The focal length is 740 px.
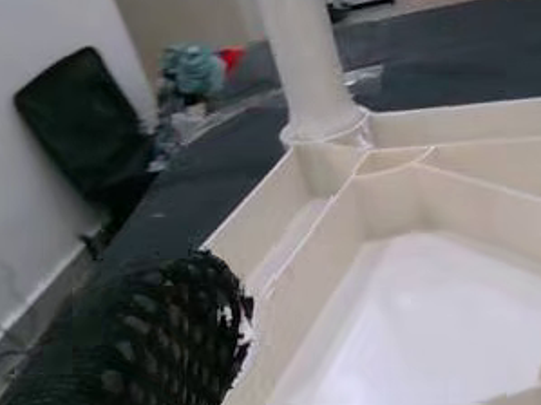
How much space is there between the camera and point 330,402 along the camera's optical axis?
249 mm

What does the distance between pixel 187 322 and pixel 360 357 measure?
0.623 ft

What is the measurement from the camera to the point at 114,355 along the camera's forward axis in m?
0.07

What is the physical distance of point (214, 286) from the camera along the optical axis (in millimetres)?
96

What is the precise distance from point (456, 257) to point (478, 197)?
0.03 m

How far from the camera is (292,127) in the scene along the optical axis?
1.342 ft

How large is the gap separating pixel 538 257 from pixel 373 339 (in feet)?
0.24

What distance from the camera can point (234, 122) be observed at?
1.935 ft

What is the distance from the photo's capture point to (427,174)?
1.085 feet

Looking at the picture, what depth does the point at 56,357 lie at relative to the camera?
0.07 m

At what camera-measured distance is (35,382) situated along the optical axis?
0.07 meters

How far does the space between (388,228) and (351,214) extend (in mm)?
18

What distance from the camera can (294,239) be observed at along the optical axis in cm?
35.7

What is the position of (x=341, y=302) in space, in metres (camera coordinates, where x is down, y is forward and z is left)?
(0.042, 0.301, -0.029)

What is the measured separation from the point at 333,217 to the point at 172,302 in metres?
0.24

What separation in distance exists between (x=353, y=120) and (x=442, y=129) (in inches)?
1.92

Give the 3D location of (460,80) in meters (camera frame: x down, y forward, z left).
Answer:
(-0.088, 0.518, -0.137)

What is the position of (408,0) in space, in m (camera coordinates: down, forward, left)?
(-0.347, 1.261, -0.238)
